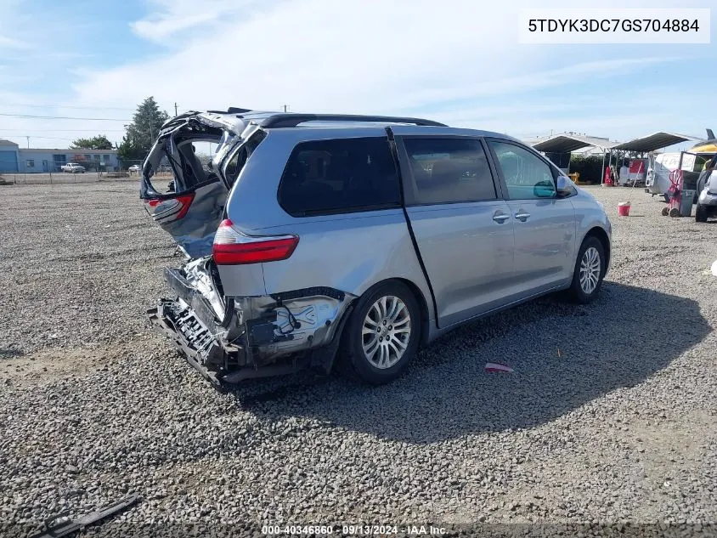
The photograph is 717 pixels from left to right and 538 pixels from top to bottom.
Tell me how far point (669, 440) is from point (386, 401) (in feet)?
6.03

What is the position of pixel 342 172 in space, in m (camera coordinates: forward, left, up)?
(4.35, 0.12, 0.71)

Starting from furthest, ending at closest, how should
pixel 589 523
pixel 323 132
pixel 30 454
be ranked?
pixel 323 132
pixel 30 454
pixel 589 523

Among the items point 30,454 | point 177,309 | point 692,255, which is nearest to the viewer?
point 30,454

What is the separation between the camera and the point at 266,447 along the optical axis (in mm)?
3682

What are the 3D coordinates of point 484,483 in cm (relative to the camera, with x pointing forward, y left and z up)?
(326, -70, -119)

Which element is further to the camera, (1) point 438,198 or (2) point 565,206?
(2) point 565,206

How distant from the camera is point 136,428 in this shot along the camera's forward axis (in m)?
3.91

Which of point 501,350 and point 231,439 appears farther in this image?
point 501,350

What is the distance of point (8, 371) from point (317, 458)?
3058 millimetres

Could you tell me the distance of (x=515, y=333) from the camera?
18.8 ft

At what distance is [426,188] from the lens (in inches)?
189

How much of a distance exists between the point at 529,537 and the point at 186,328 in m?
3.04

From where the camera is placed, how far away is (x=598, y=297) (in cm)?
697

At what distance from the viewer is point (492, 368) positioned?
4835 millimetres

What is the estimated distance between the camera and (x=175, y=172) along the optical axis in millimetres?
5497

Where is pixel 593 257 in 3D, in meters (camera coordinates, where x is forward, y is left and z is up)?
(6.69, -2.67, 0.14)

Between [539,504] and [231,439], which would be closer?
[539,504]

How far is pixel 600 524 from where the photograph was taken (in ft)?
9.54

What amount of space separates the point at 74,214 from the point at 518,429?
1716 centimetres

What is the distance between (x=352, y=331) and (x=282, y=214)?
3.17ft

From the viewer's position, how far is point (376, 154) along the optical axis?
15.0ft

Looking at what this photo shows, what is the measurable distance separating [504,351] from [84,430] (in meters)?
3.41
